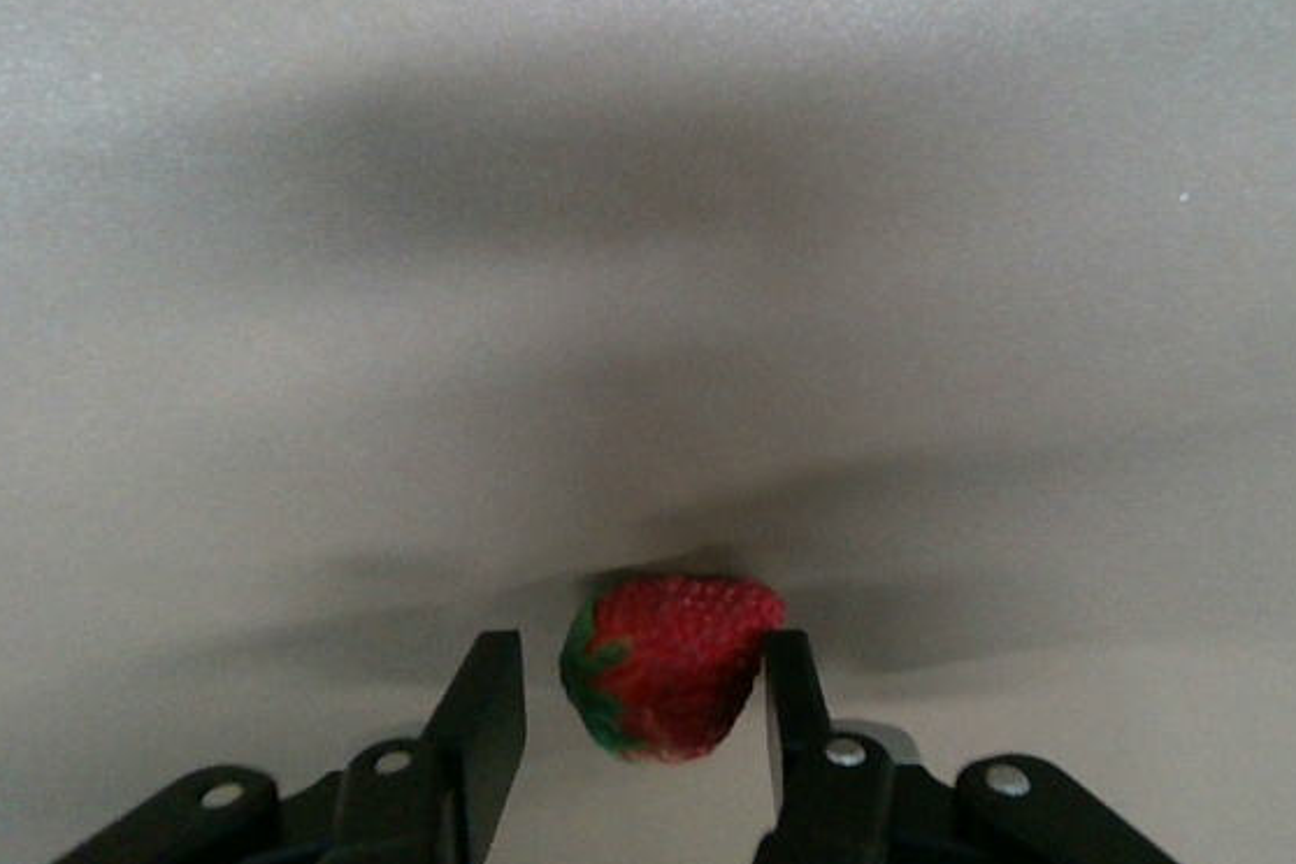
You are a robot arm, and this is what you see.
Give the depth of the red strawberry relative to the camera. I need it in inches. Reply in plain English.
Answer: The red strawberry is at a depth of 5.6 inches.
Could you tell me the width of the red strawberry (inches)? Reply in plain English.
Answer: The width of the red strawberry is 1.2 inches.
